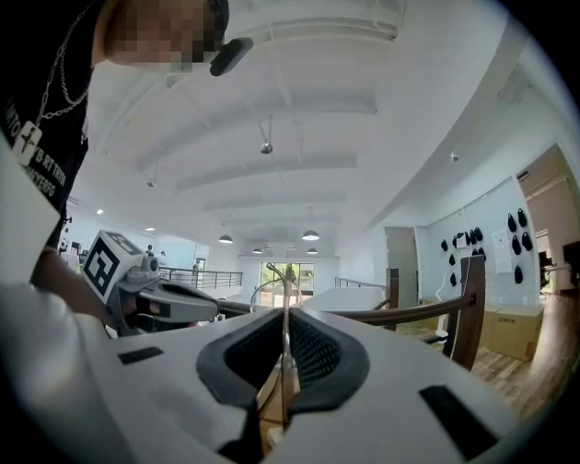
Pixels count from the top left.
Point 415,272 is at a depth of 2.61 metres.
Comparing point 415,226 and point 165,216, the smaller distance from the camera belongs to point 415,226.
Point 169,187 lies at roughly 3.75 metres from the camera.
